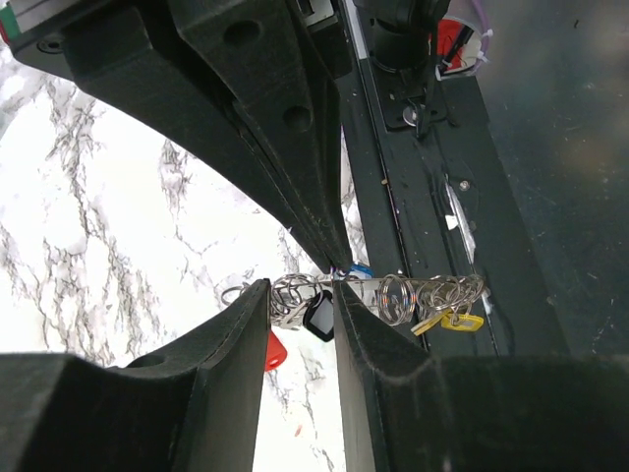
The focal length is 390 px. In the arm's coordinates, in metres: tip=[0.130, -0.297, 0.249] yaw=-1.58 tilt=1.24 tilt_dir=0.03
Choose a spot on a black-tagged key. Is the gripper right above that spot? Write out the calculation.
Black-tagged key: at (318, 317)
Where the gripper would land: (312, 308)
Offset right in the image: about 0.003 m
Offset up in the image: about -0.003 m
Image right, in the arm's axes = (cos(yaw), sin(yaw)) = (cos(-1.58), sin(-1.58)) = (-0.009, -1.000)
Image up, in the arm's axes = (-sin(yaw), cos(yaw)) = (1.000, -0.009)
Move = offset right * image right + offset up * image up = 0.003 * (-0.009, -1.000) + (-0.003) * (1.000, -0.009) = (-0.003, -0.003) m
Target = tip + move = (0.130, -0.297) + (-0.003, -0.003) = (0.127, -0.300) m
Length of the move = sqrt((-0.003)^2 + (-0.003)^2) = 0.004 m
Lined up (within 0.02 m)? 0.004 < 0.02, so yes
